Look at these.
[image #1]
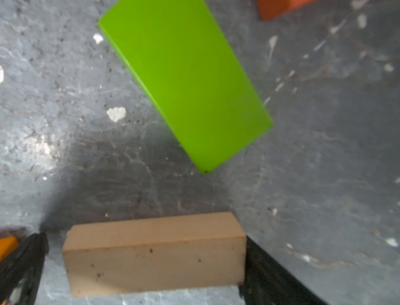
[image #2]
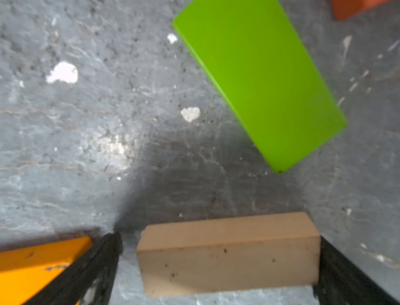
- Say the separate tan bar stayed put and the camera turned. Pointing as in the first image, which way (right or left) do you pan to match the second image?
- left
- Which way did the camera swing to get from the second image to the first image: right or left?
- right
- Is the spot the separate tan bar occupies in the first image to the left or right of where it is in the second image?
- left
